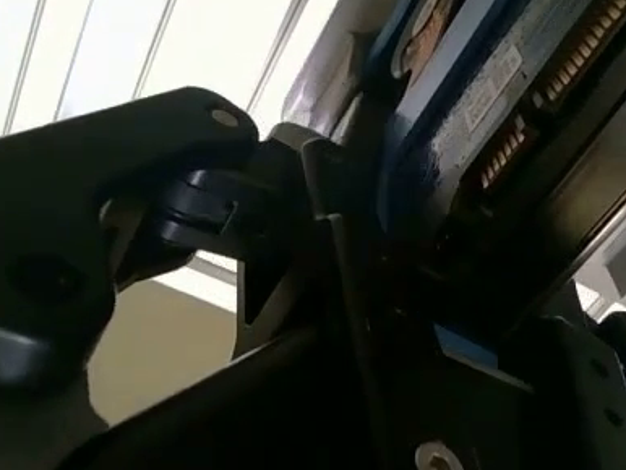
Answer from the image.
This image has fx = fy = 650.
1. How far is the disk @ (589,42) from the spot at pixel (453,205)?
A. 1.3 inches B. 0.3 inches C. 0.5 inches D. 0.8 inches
A
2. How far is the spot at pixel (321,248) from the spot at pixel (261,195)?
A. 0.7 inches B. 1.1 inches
A
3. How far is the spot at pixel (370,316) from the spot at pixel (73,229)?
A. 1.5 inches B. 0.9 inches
A
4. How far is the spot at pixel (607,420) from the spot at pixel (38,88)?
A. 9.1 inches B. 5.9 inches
A
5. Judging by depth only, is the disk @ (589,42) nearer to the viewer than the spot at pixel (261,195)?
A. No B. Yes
B
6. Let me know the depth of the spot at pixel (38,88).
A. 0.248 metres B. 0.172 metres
A
